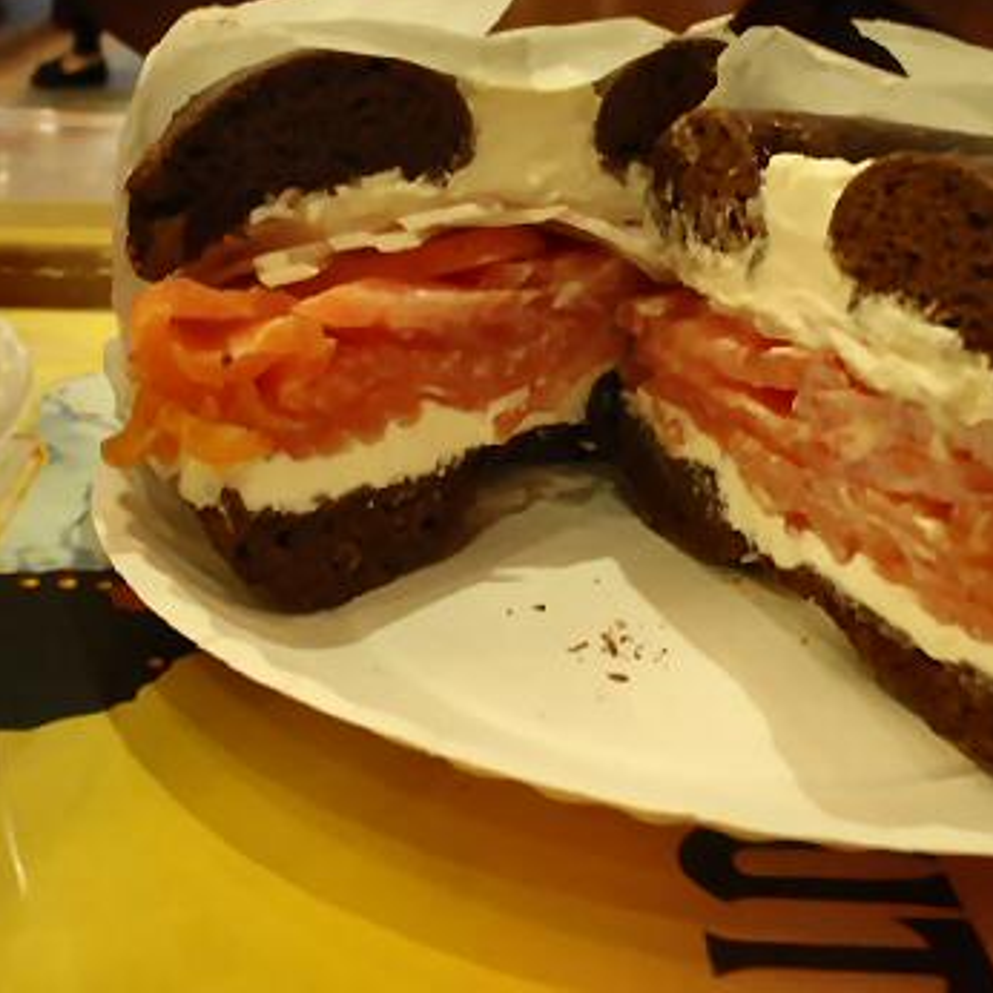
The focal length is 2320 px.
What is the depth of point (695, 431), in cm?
49.7
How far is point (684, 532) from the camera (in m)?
0.490
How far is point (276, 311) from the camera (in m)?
0.447
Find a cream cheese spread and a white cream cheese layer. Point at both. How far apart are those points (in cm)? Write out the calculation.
Cream cheese spread: at (477, 193), depth: about 47.7 cm
White cream cheese layer: at (365, 460), depth: about 47.2 cm
Gap across the image: about 6.0 cm
Depth gap = 47.7 - 47.2 = 0.5 cm
Total distance = sqrt(gap across the image^2 + depth gap^2) = sqrt(6.0^2 + 0.5^2) = 6.0 cm
